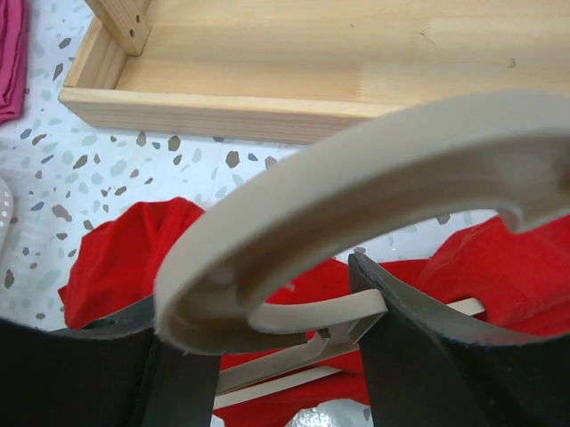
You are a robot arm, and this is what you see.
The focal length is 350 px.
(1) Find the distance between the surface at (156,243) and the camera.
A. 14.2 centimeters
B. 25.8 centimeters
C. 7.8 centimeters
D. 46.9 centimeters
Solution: B.
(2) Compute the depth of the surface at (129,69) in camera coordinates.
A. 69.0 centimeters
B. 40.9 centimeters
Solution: B.
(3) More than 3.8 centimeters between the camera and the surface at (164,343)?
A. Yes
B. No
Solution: A.
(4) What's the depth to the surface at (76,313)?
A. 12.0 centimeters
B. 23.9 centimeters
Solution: B.
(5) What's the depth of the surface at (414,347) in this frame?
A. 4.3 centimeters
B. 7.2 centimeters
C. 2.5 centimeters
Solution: B.
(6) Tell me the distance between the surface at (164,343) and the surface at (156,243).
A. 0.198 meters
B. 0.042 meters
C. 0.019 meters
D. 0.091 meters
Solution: A.
